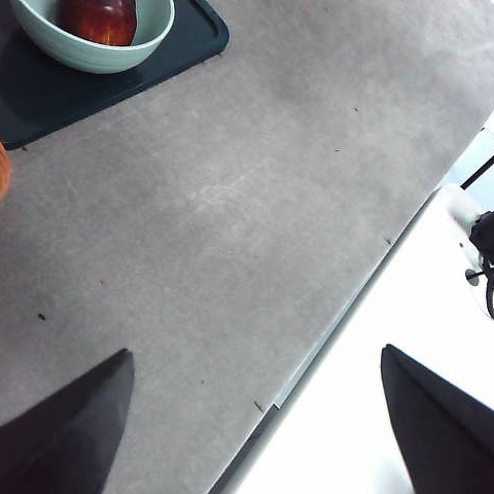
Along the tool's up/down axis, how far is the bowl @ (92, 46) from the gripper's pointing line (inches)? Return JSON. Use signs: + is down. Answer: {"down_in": -3}
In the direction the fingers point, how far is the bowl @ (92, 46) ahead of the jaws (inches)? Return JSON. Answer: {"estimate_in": 10}
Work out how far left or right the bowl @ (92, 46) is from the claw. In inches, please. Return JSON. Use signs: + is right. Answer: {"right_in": -5}
